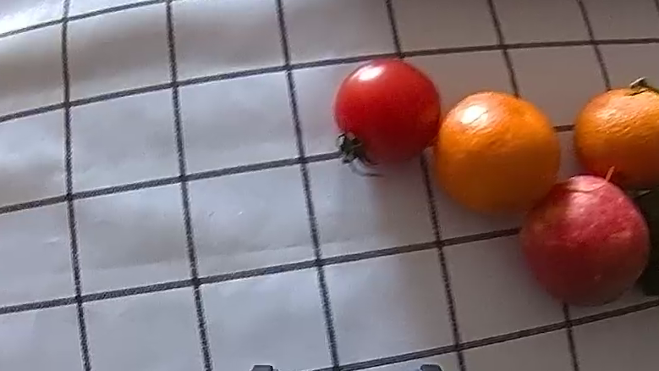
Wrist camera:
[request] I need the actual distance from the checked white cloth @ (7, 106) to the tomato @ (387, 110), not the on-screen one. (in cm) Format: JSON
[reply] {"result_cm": 14.1}
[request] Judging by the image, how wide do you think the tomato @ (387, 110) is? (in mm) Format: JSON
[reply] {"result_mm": 34}
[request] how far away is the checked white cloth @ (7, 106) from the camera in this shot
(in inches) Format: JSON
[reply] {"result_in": 8.2}
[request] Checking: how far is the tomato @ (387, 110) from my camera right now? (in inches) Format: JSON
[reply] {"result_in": 7.6}
